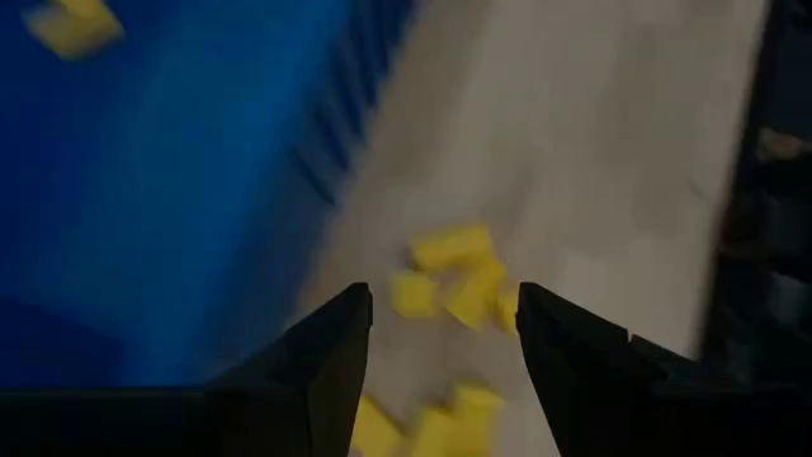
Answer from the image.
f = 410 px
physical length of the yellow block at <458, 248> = 0.063 meters
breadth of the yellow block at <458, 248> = 0.027 meters
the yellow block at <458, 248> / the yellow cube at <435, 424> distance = 0.130 meters
